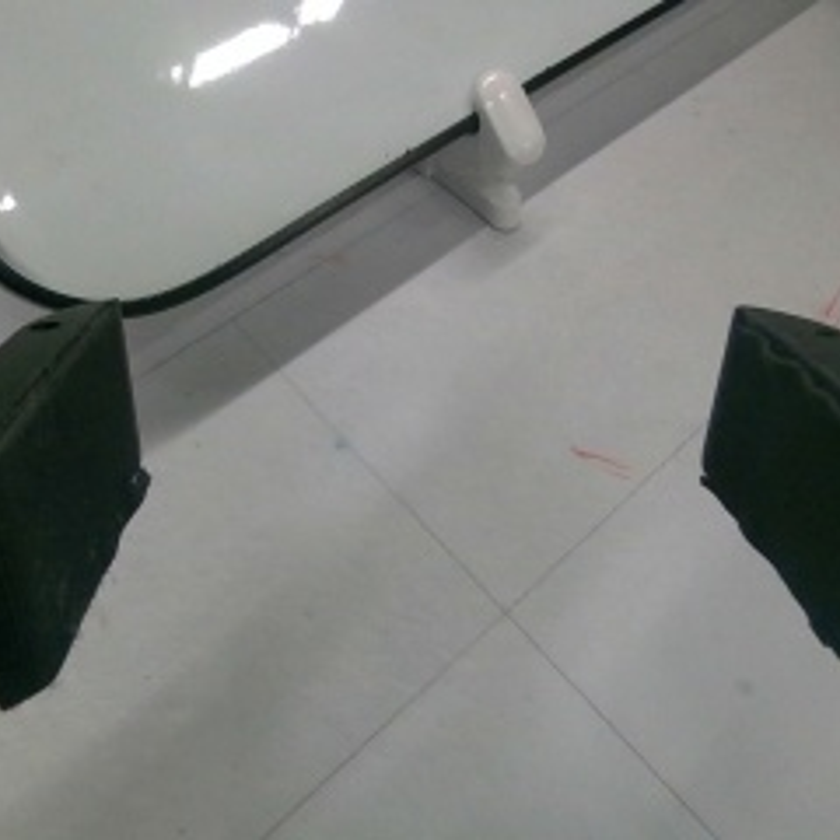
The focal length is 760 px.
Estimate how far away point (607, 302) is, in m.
0.192
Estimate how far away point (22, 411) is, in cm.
7.6
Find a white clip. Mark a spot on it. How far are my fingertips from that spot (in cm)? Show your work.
Where the fingertips would meet: at (411, 387), depth ≈ 10.8 cm
White clip: at (477, 166), depth ≈ 19.0 cm
Ahead = object depth - fingertip depth = 19.0 - 10.8 = 8.2 cm
Right of the fingertips ≈ 2.0 cm
Down from the fingertips ≈ -5.9 cm
Straight-line distance = sqrt(ahead^2 + right^2 + down^2) = sqrt(8.2^2 + 2.0^2 + (-5.9)^2) = 10.3 cm
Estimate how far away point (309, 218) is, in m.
0.161
